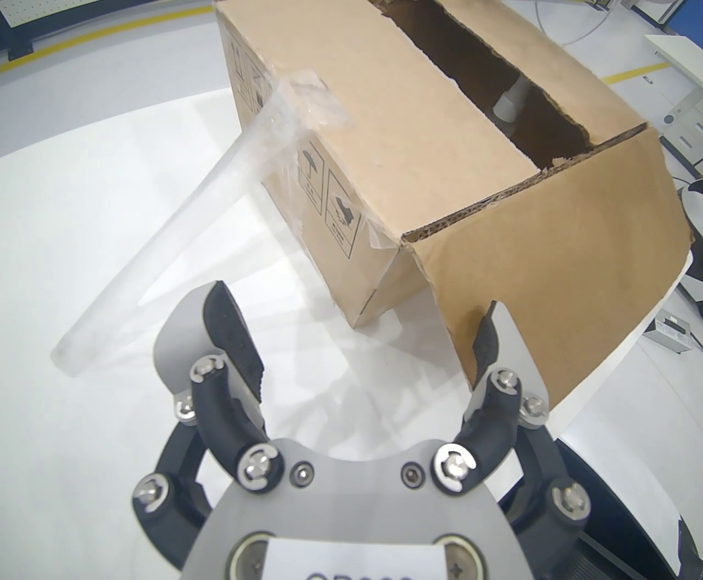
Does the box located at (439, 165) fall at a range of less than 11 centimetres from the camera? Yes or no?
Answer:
No.
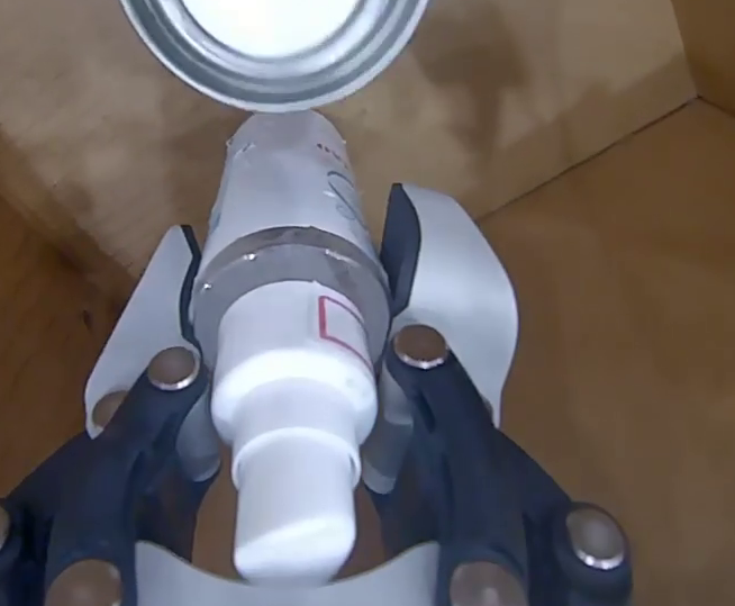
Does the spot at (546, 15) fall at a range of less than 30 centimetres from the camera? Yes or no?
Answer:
Yes.
